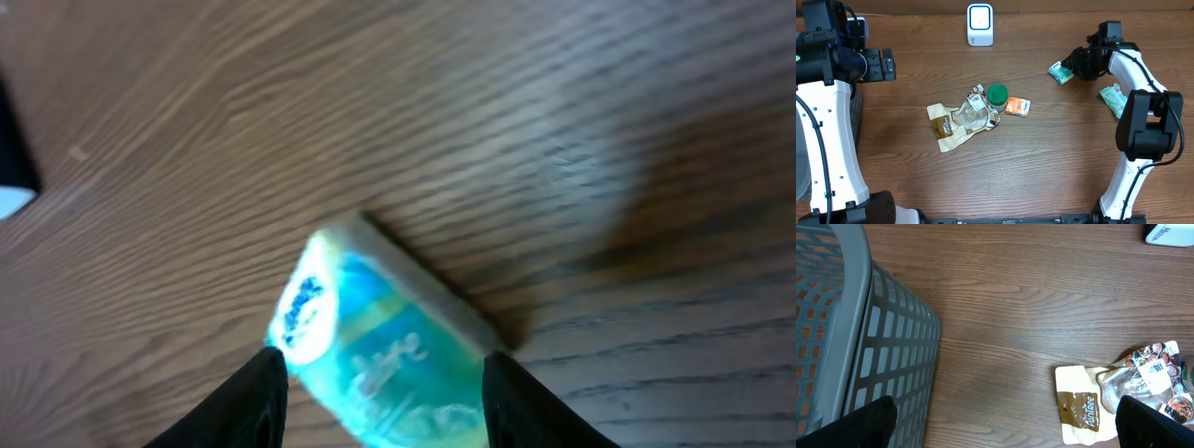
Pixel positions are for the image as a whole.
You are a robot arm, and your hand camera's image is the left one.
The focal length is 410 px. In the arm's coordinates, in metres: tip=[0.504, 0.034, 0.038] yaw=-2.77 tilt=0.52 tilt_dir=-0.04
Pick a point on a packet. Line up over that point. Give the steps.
Packet: at (372, 343)
Spot straight below the gripper: (421, 340)
Error right in the picture ≈ -0.013 m
Error up in the picture ≈ -0.003 m
Picture right, in the arm's axes = (cos(yaw), sin(yaw)) = (cos(-2.77), sin(-2.77)) = (-0.932, -0.363)
Picture up, in the arm's axes = (-sin(yaw), cos(yaw)) = (0.363, -0.932)
Move = error right × picture right + error up × picture up = -0.013 × (-0.932, -0.363) + (-0.003) × (0.363, -0.932) = (0.011, 0.008) m
Target = tip + move = (0.504, 0.034) + (0.011, 0.008) = (0.515, 0.042) m
Distance to move = √(0.011² + 0.008²) = 0.014 m
Lined up to begin with (within 0.02 m)? 0.014 < 0.02, so yes
